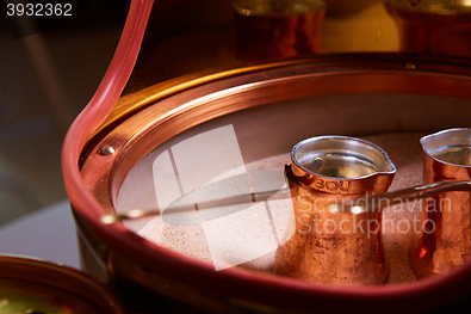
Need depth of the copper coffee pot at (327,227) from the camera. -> Around 56.2 centimeters.
